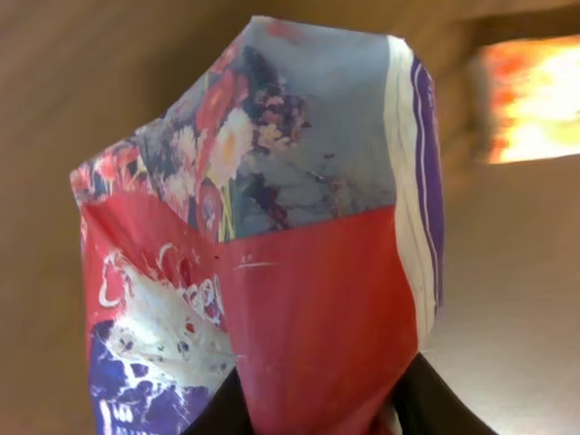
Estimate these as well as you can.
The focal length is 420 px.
### In this picture, how far from the camera is the surface at 311,351 in m? A rough figure will do. Just the number.
0.06

### Depth-wise, the surface at 109,128 or the surface at 548,128: which comes first?
surface at 548,128

### What's the front-to-back distance from the surface at 540,424 to the surface at 27,384, relative to the camera in m? A rough figure will do. Just the number.
0.05

### which is nearer, the surface at 332,403 or the surface at 488,335
surface at 332,403

### How far off is the surface at 540,424 from the surface at 488,335 in m? A rough figure will do. Just the number.
0.05

### dist the surface at 109,128 to the surface at 548,128 in m? A rough figure will do. Just the number.
0.23

